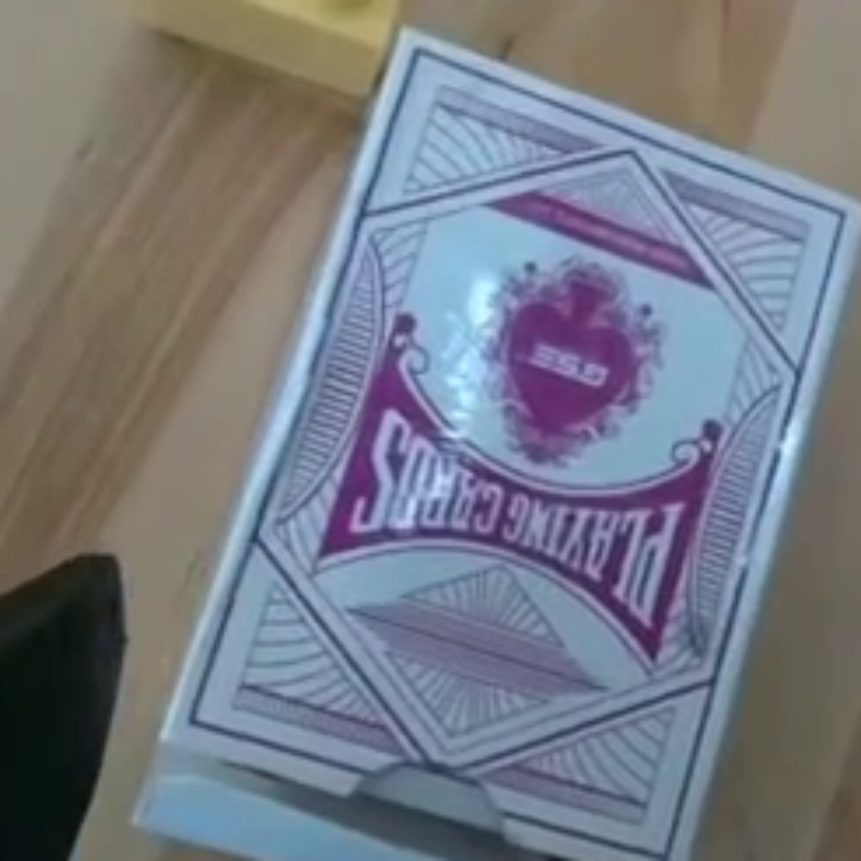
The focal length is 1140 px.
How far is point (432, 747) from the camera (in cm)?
13.1
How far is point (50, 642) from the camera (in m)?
0.09
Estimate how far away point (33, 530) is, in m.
0.14
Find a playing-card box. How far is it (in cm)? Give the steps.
Location: (523, 488)
Edge pixels: (263, 424), (761, 590)
Size in the image = sqrt((761 - 263)^2 + (590 - 424)^2) = 525 px
Real size: about 6.4 cm
Depth = focal length * real size / size in the image = 1140 * 6.4 / 525 = 13.9 cm
